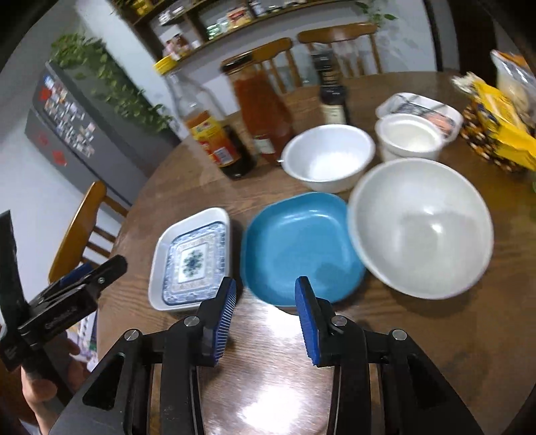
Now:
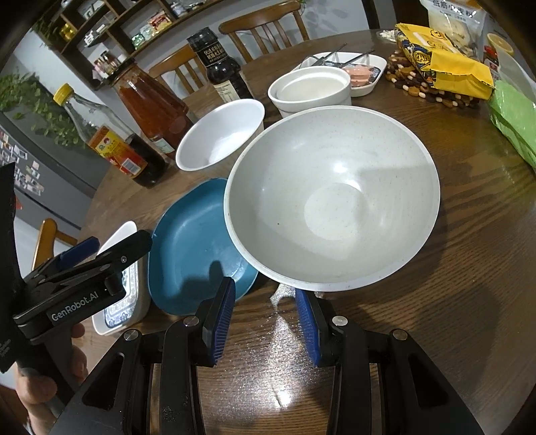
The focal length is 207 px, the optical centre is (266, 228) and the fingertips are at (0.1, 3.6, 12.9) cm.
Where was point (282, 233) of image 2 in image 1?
[381, 252]
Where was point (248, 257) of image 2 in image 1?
[369, 267]
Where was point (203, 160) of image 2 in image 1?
[304, 170]
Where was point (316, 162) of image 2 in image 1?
[412, 203]
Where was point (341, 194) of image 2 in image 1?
[424, 232]
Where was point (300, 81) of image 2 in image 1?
[401, 125]
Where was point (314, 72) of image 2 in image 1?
[412, 119]
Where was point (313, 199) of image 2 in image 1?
[405, 232]
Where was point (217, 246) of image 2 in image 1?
[314, 252]
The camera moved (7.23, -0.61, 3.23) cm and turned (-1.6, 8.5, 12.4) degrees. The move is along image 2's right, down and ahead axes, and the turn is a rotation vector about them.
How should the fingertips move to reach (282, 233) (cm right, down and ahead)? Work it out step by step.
Same point in image 1: (381, 252)
Lens distortion: too large to triangulate
Estimated depth ≈ 15.2 cm
Right of the camera = (x − centre x) × depth / focal length = (282 − 266) × 15.2 / 207 = 1.2 cm
Down from the camera = (y − centre y) × depth / focal length = (233 − 228) × 15.2 / 207 = 0.4 cm
From the fingertips = (right, down, depth) − fingertips = (1.2, 0.4, 15.2) − (0.1, 3.6, 12.9) = (1.1, -3.2, 2.3) cm
If I closed now, would that point be between the fingertips? no
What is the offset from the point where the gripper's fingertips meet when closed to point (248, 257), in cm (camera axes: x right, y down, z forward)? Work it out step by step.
Same point in image 1: (369, 267)
Lens distortion: too large to triangulate
Estimated depth ≈ 11.3 cm
Right of the camera = (x − centre x) × depth / focal length = (248 − 266) × 11.3 / 207 = -1.0 cm
Down from the camera = (y − centre y) × depth / focal length = (257 − 228) × 11.3 / 207 = 1.6 cm
From the fingertips = (right, down, depth) − fingertips = (-1.0, 1.6, 11.3) − (0.1, 3.6, 12.9) = (-1.1, -2.0, -1.6) cm
If I closed now, would that point be between the fingertips? no
